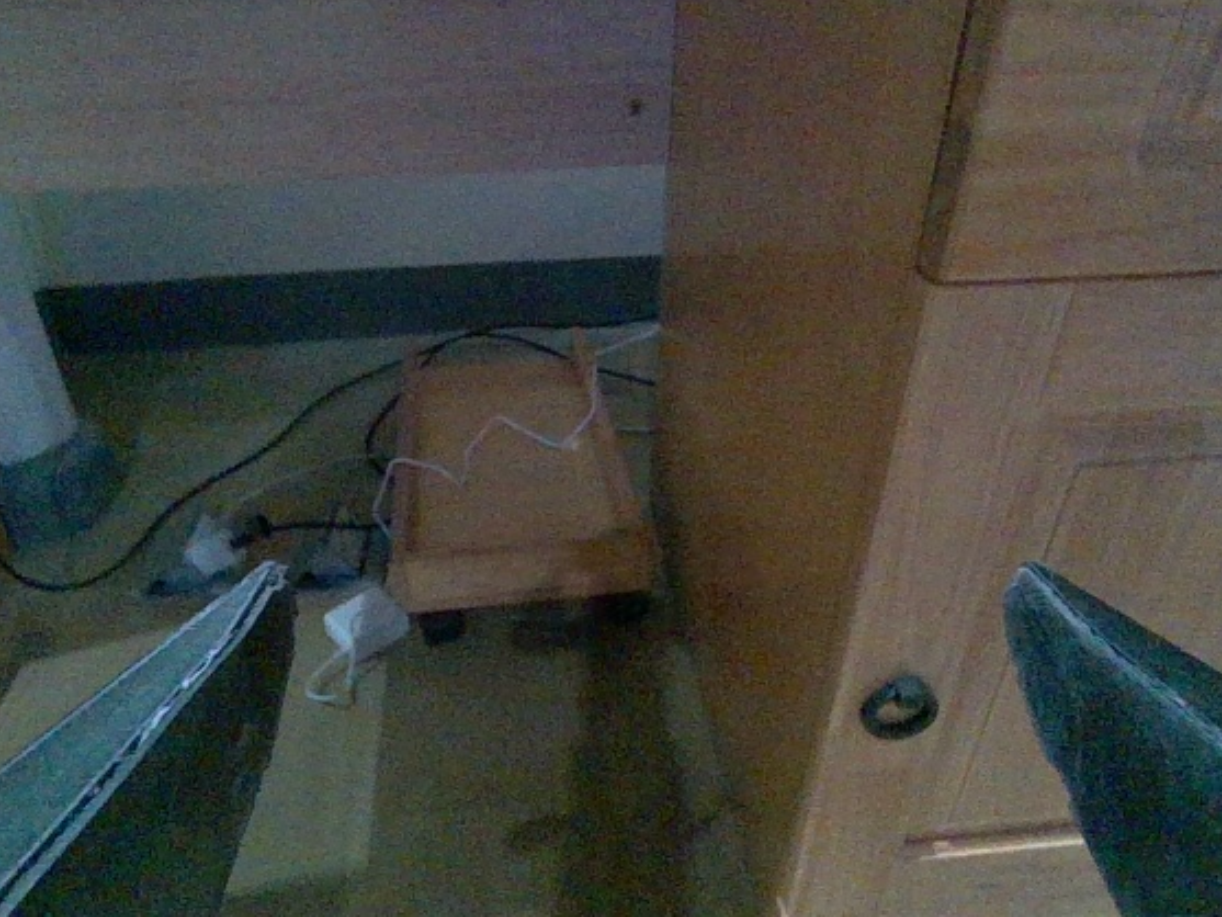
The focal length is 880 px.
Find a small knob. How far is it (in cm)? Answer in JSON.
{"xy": [898, 703], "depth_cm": 46.9}
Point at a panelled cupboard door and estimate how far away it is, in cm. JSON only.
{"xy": [1098, 525], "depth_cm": 41.4}
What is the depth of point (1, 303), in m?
0.95
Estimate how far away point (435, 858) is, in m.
0.77
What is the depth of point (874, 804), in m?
0.52
